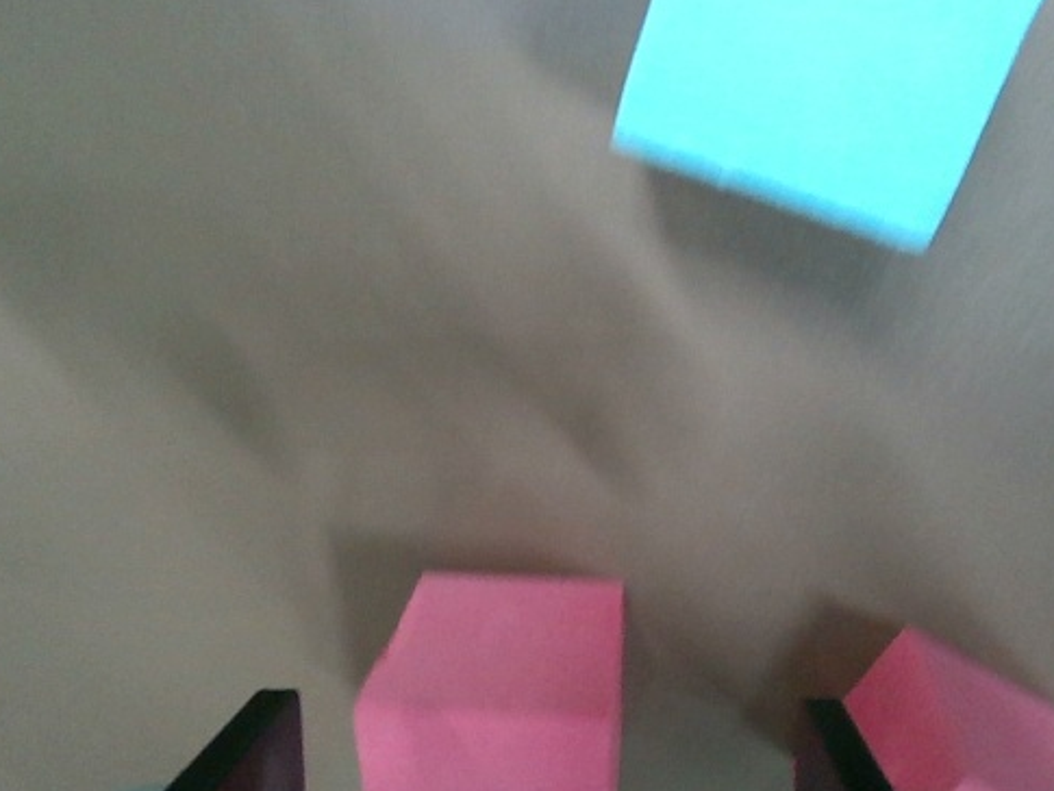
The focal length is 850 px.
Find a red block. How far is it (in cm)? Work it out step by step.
Location: (490, 707)
Edges: (356, 731), (619, 745)
Span in pixels = √((619 − 356)² + (745 − 731)²) = 263 px
Real span ≈ 5.8 cm
Distance from the camera = focal length × real span / span in pixels = 850 × 5.8 / 263 = 18.7 cm
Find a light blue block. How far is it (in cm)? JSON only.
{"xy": [831, 38], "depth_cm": 13.2}
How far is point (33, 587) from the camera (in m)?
0.262
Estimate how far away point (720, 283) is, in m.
0.207
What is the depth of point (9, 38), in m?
0.203
